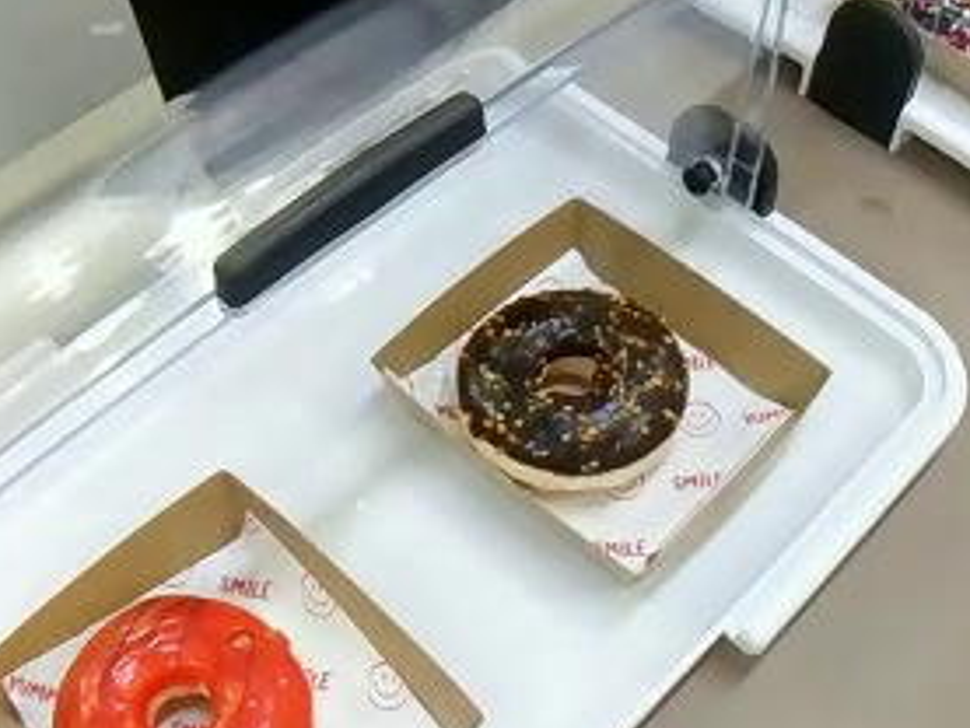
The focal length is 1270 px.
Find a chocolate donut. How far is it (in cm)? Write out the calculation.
Pixel: (569, 376)
Endpoints: (460, 388), (688, 388)
Size in the image = 688 - 460 = 228 px
Physical size ≈ 9.0 cm
Distance from the camera = focal length * physical size / size in the image = 1270 * 9.0 / 228 = 50.1 cm
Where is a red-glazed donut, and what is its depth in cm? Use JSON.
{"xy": [173, 649], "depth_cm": 42.1}
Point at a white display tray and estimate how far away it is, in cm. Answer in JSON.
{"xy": [569, 649], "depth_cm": 47.0}
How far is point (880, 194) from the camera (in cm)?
62.1
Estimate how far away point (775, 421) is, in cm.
53.3
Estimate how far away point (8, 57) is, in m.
1.91
